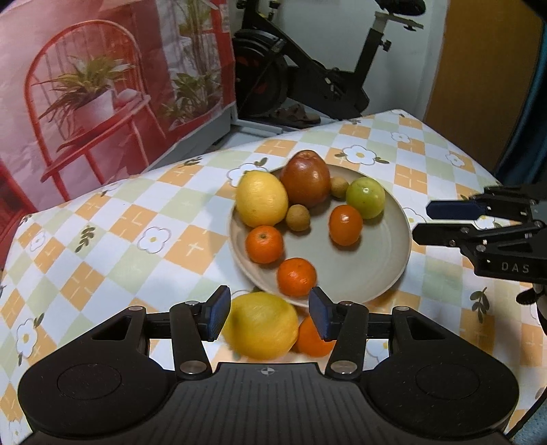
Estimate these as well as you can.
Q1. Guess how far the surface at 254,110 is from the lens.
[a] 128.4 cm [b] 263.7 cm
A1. [a]

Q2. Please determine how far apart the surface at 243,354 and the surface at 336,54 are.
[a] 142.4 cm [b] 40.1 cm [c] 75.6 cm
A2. [a]

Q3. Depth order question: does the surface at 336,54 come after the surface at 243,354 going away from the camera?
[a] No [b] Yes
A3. [b]

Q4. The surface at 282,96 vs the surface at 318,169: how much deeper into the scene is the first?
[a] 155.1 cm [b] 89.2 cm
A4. [b]

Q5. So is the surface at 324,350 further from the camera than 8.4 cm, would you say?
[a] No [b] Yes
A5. [b]

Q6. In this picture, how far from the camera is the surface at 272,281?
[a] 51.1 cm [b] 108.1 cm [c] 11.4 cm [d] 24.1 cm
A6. [d]

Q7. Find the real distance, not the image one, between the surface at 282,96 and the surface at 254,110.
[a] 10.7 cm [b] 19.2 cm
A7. [b]

